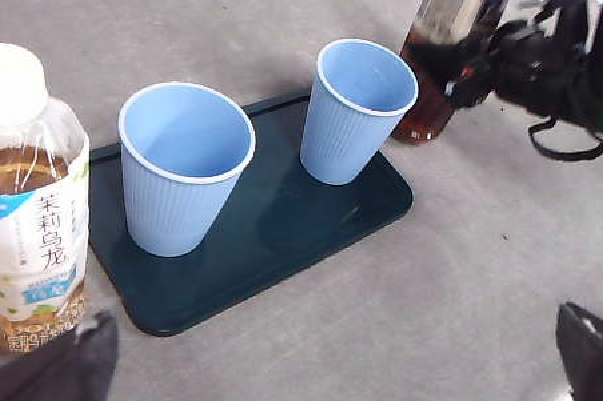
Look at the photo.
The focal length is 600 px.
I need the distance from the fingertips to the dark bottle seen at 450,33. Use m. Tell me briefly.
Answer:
0.424 meters, roughly.
